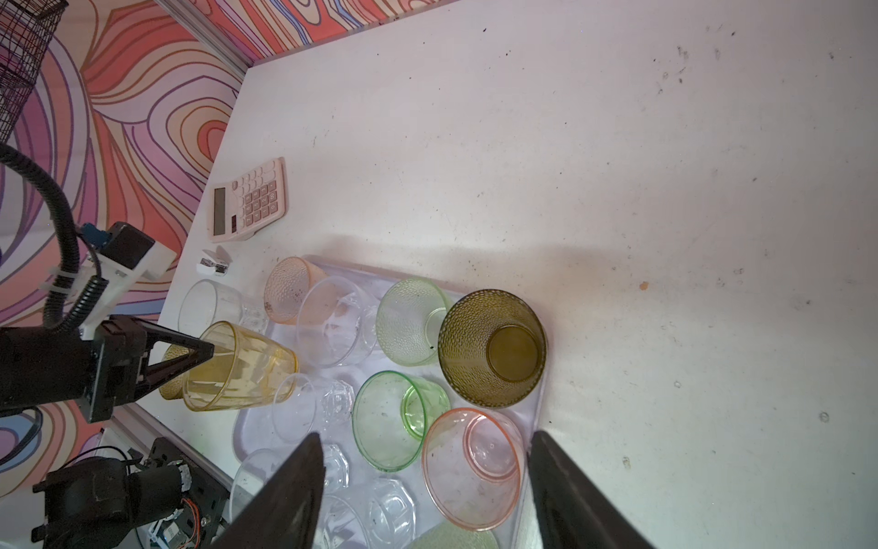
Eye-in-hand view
range to the tray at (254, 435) (millimeters) ... 423
the tray offset left or right of the fingertips (millimeters; positive means right) ... -226
